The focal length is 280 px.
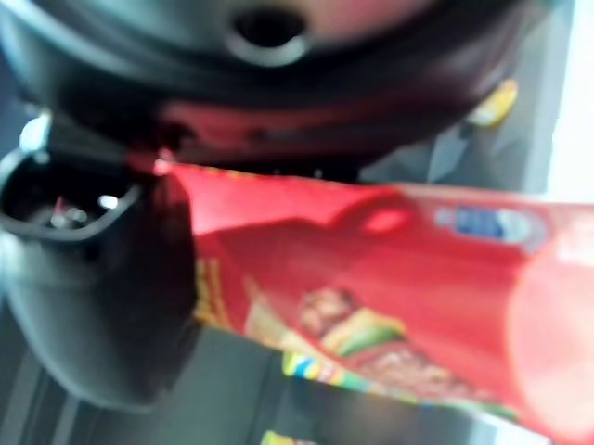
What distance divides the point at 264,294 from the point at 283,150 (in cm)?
4.2

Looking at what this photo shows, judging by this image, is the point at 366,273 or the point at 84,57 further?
the point at 366,273

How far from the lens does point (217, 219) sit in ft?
0.281

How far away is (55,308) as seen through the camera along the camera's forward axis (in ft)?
0.200

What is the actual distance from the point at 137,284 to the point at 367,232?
58 mm

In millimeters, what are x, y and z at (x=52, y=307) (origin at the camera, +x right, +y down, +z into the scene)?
(-52, 16, 61)

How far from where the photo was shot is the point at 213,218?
8.6cm

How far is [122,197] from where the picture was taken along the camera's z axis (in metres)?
0.060

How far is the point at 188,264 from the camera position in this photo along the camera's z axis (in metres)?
0.082

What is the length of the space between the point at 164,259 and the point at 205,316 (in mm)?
29

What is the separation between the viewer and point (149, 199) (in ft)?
0.204

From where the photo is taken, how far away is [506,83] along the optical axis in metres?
0.377

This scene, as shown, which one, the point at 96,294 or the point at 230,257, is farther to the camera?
the point at 230,257

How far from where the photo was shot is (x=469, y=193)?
0.076 metres

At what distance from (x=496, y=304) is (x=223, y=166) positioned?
7.6 cm

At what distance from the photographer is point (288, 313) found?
8.3cm

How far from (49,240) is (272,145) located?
0.046m

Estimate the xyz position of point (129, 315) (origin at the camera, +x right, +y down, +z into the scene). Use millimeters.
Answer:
(-40, 20, 68)

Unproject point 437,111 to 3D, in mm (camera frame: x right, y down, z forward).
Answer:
(27, -24, 54)

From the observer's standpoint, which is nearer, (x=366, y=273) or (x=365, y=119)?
(x=365, y=119)

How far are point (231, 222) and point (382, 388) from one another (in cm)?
6.8
